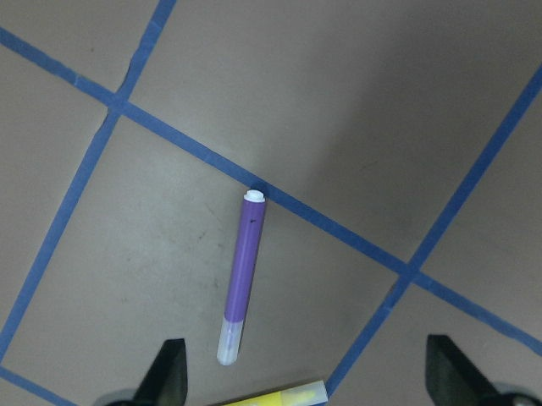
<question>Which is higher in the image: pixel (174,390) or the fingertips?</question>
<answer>The fingertips are higher in the image.</answer>
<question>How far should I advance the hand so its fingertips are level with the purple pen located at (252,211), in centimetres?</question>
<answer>The purple pen located at (252,211) lies ahead of the gripper tips, along the gripper axis, by 11.7 cm.</answer>
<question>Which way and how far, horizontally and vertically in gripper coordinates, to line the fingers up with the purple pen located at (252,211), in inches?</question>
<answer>To center the purple pen located at (252,211) on the tool axis, the gripper moves 1.1 in to the left and 1.6 in up.</answer>
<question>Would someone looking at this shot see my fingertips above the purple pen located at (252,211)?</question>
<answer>No.</answer>
